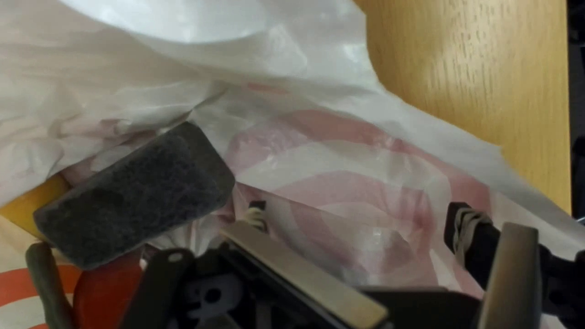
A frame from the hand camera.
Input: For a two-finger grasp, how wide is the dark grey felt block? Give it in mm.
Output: 49 millimeters
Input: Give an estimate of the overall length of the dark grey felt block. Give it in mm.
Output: 118 millimeters
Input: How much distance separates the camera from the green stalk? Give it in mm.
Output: 210 millimeters
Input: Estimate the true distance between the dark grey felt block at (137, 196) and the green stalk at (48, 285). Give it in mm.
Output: 89 millimeters
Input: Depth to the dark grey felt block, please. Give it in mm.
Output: 191 millimeters
